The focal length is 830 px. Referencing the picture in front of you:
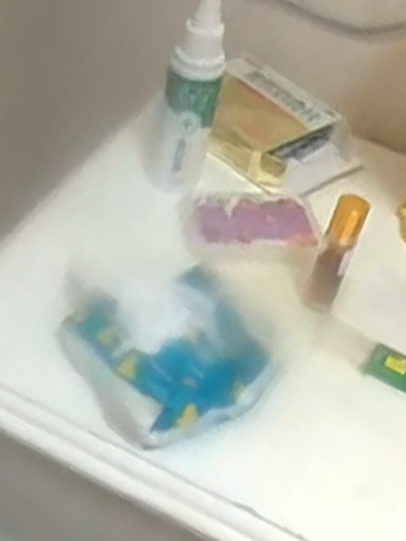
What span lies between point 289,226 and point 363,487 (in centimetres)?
19.2

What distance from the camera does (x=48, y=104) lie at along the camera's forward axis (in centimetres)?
111.5

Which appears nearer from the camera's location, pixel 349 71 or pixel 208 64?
pixel 208 64

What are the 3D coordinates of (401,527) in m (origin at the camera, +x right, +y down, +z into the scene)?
(0.108, 0.141, 0.471)

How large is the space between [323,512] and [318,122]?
1.054 feet

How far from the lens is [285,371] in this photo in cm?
49.8

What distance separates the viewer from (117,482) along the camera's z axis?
1.497 ft

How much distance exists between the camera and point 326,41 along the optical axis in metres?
0.73

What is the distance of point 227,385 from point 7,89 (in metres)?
0.69

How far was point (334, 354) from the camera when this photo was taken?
514mm

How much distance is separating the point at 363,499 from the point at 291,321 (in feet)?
0.37

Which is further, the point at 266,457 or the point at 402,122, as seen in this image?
the point at 402,122

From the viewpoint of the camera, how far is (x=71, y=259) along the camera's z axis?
54.8 cm

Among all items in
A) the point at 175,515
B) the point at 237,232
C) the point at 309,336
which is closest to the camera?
the point at 175,515

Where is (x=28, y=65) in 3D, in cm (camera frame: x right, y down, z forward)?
(-22.2, -26.1, 104.2)

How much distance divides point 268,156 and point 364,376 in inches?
7.91

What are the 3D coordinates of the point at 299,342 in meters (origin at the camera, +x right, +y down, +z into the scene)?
(0.057, 0.044, 0.512)

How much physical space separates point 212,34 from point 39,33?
1.763ft

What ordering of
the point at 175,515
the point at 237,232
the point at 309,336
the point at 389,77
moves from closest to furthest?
the point at 175,515 < the point at 309,336 < the point at 237,232 < the point at 389,77

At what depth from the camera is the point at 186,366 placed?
46.5cm

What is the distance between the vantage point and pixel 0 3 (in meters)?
0.94

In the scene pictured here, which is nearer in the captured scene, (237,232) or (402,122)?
(237,232)

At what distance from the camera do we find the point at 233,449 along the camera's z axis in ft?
1.54
